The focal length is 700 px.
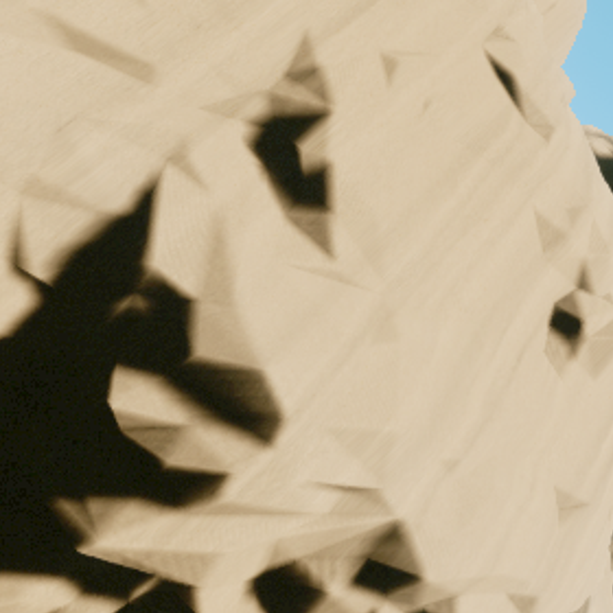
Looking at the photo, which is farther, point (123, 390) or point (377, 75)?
point (377, 75)

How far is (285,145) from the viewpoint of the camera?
9.03 m

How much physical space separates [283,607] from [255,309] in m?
3.78

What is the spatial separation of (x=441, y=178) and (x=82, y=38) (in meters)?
5.13

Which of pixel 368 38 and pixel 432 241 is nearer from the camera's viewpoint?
pixel 368 38

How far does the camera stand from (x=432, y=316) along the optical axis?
9783 millimetres

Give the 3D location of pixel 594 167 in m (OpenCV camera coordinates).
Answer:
(5.76, -2.79, 13.15)

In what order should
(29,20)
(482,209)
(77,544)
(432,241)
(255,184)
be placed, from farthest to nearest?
(482,209), (432,241), (255,184), (77,544), (29,20)

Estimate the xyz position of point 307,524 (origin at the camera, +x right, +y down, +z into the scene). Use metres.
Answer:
(0.07, 2.48, 8.58)

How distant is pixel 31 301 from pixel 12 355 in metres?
0.62

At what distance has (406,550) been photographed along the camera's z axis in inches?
352

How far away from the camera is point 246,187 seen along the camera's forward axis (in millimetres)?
8826

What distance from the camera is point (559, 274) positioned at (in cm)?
1157

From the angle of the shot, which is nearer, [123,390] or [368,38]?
[123,390]

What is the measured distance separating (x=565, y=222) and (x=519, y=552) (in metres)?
5.31

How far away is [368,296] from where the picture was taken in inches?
367

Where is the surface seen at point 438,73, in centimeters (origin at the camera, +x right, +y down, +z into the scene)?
(198, -349, 995)

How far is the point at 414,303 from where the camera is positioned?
977 centimetres

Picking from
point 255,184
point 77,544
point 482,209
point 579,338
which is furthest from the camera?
point 579,338

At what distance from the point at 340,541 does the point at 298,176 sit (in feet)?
15.0

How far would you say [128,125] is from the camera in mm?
8075

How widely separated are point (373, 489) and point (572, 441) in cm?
419

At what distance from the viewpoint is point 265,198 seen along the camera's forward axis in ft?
29.2
